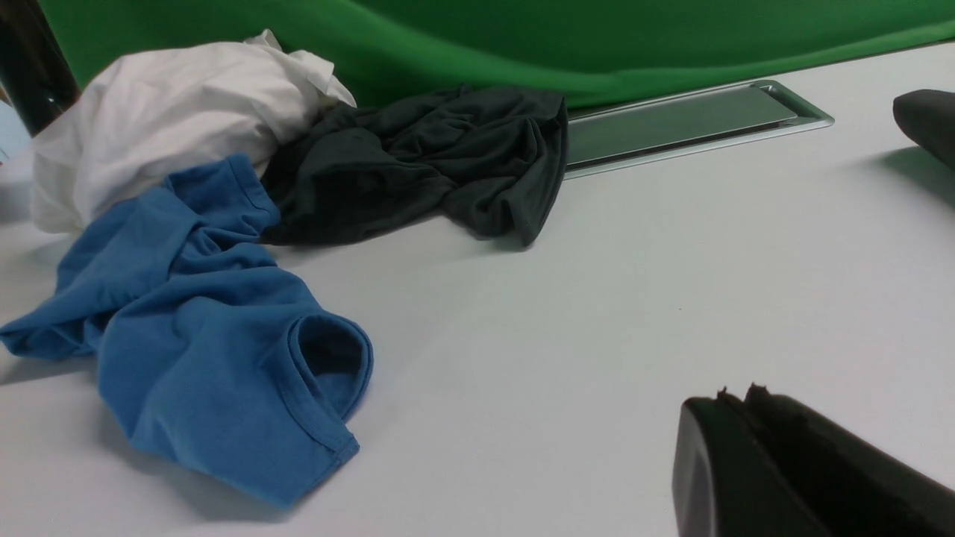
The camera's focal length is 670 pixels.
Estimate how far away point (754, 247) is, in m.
0.43
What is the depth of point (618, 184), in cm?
53.0
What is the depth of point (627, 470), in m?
0.31
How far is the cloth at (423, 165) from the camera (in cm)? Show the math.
Physical size ≈ 23.6 cm
Edges: (269, 164), (565, 166)
Size in pixels = sqrt((565 - 269)^2 + (166 - 164)^2) = 296 px
Distance = focal length * physical size / size in pixels = 670 * 23.6 / 296 = 53.4 cm
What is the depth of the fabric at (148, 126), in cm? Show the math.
Physical size ≈ 25.6 cm
Edges: (32, 166), (332, 65)
Size in pixels = sqrt((332 - 32)^2 + (166 - 65)^2) = 317 px
Distance = focal length * physical size / size in pixels = 670 * 25.6 / 317 = 54.1 cm
